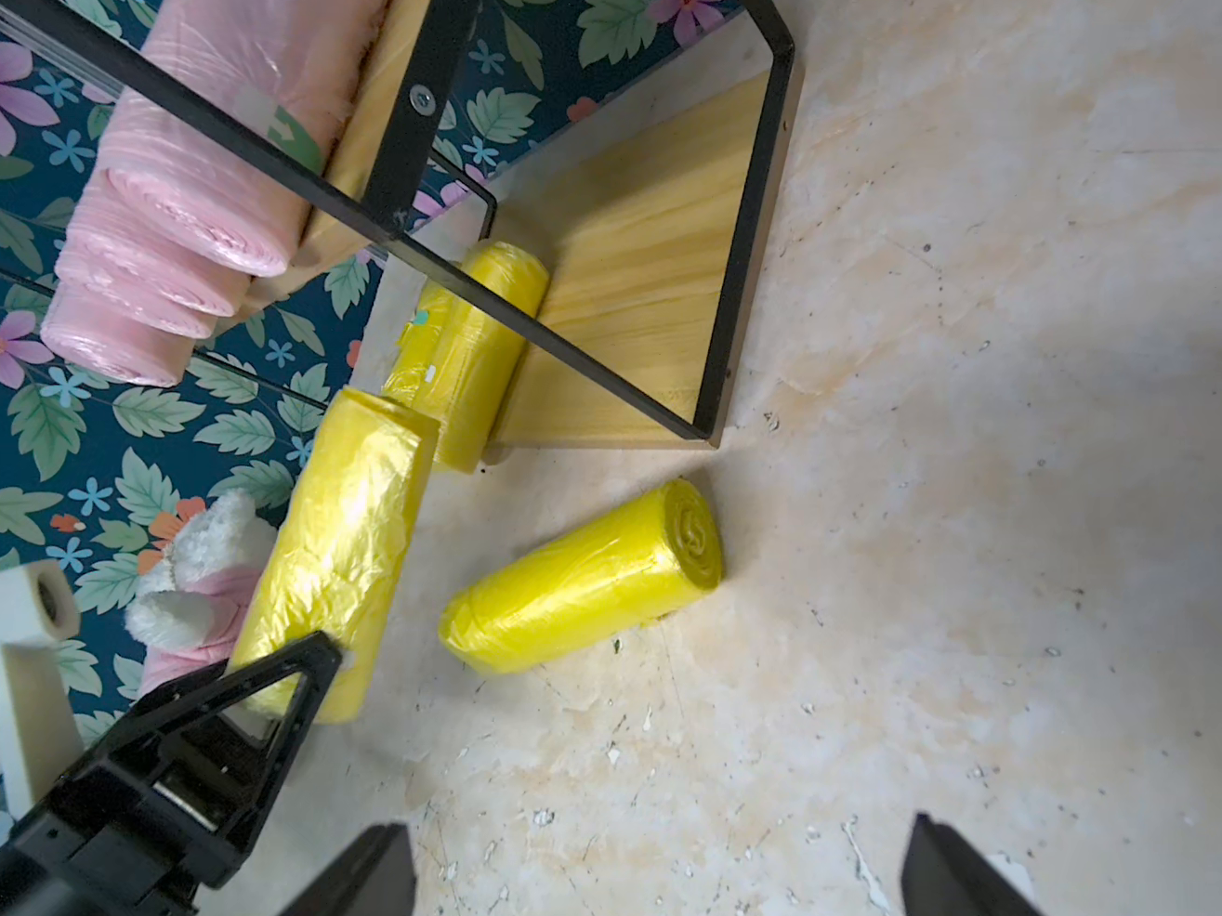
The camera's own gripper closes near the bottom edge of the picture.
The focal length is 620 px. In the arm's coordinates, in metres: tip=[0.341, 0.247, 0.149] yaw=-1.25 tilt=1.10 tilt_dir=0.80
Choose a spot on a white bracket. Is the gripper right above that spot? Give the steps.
White bracket: pixel (19, 636)
Spot straight below the gripper: (953, 847)
Error right in the image ≈ -0.235 m
Error up in the image ≈ 0.058 m
Image right, in the arm's axes = (cos(yaw), sin(yaw)) = (cos(-1.25), sin(-1.25)) = (0.315, -0.949)
Image up, in the arm's axes = (-sin(yaw), cos(yaw)) = (0.949, 0.315)
Move = error right × image right + error up × image up = -0.235 × (0.315, -0.949) + 0.058 × (0.949, 0.315) = (-0.019, 0.241) m
Goal = tip + move = (0.341, 0.247) + (-0.019, 0.241) = (0.322, 0.488) m
Distance to move = √((-0.019)² + 0.241²) = 0.242 m
Lined up (within 0.02 m)? 0.242 ≥ 0.02, so no
